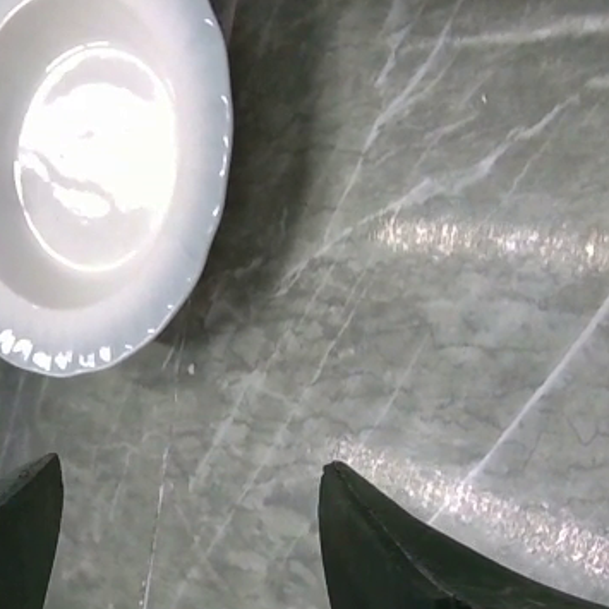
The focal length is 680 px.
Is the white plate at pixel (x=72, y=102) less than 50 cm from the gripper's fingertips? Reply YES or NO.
YES

